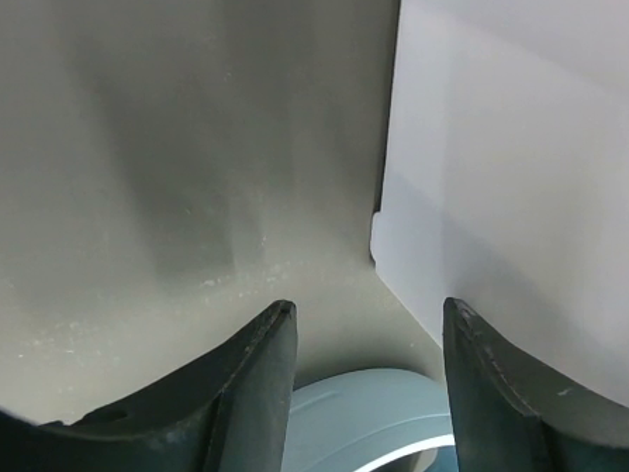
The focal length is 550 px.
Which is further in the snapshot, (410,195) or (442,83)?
(410,195)

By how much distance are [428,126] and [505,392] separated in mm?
76

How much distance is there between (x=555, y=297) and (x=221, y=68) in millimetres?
88

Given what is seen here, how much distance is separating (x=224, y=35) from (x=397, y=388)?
0.146m

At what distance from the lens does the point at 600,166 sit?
0.091 meters

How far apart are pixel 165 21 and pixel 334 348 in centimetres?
13.1

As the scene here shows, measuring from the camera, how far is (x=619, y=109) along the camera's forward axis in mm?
85

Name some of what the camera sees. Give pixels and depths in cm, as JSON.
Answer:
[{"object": "caddy wall", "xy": [583, 157], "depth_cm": 9.4}]

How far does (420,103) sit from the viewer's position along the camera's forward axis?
139 millimetres

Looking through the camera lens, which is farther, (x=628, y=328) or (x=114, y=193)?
(x=114, y=193)

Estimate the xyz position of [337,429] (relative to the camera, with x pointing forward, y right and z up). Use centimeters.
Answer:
(18.8, 0.8, -6.6)

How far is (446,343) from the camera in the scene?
14.3cm

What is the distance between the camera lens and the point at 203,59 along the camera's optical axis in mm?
122

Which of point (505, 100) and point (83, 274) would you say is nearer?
point (505, 100)

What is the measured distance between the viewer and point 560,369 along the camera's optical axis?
11.5 centimetres

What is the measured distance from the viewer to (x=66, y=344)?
146 mm

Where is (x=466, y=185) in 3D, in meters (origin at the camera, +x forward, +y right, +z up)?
(0.129, 0.036, 0.012)

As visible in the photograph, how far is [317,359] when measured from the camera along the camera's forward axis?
0.205 metres
